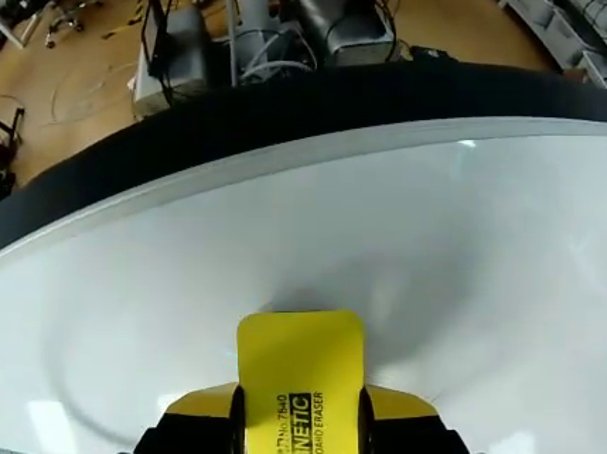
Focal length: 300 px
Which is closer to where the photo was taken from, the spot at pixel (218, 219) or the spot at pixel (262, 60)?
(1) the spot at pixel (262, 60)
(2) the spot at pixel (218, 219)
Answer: 2
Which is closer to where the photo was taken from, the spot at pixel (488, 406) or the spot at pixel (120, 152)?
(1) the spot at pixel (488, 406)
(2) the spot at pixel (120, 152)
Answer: 1
